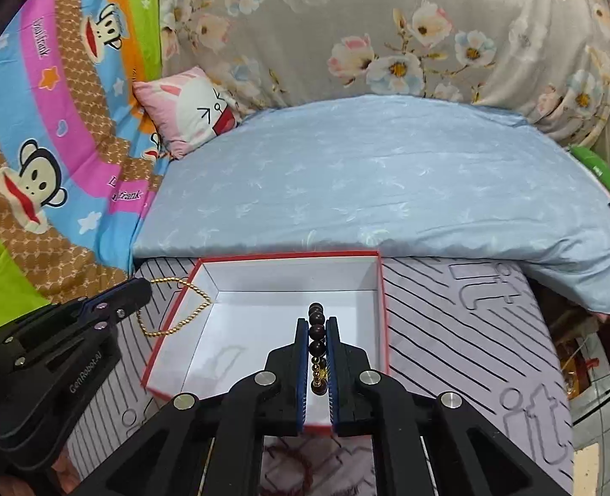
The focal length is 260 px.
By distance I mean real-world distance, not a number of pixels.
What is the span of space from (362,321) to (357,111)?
77.9 centimetres

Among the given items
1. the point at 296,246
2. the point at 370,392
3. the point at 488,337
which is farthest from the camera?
the point at 296,246

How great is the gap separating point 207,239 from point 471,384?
0.410 metres

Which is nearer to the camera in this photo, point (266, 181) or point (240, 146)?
point (266, 181)

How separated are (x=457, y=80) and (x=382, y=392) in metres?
1.098

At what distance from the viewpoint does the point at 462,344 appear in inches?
9.10

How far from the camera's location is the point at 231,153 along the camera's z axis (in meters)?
0.699

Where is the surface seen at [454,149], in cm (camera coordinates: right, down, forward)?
(35.9, -24.8, 53.4)

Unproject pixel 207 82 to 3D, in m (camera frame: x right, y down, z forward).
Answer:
(-0.397, -0.669, 0.856)

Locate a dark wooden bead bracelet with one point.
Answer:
[317, 334]

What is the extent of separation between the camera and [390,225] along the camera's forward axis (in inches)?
13.77

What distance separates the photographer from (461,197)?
38.1 centimetres

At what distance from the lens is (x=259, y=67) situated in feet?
2.763

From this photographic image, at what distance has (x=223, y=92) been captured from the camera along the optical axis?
924mm

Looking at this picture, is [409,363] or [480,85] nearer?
[409,363]

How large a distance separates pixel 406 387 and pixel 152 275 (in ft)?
1.423

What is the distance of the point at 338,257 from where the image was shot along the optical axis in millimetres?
287

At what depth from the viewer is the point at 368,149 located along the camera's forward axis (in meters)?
0.567
